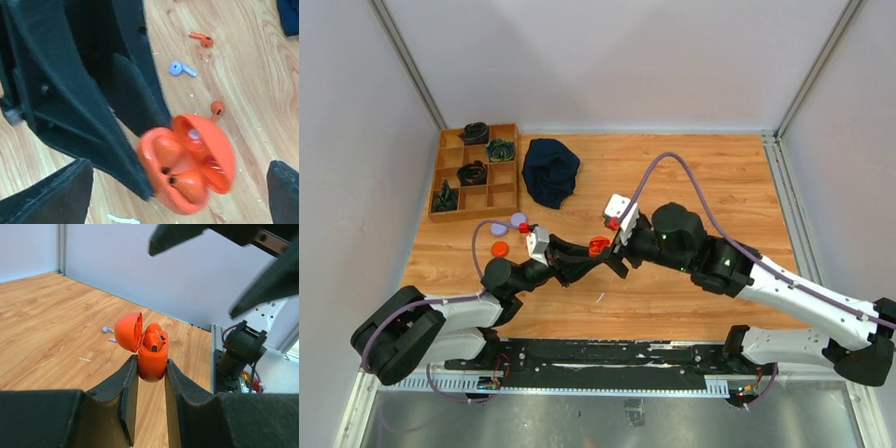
- Depth-wise, the tiny orange-red loose earbud at 200,39 or the spot at 192,168: which comes first?
= spot at 192,168
- How far from the camera would you say the pale lavender earbud at 181,68 is in m? Round it. Digits only.
= 0.46
- What depth would a depth sensor at the camera report for the spot at 40,75 in m? Round it. Digits only.
= 0.21
- Camera-to-spot at 12,136 range in m? Round it. Digits only.
= 0.43
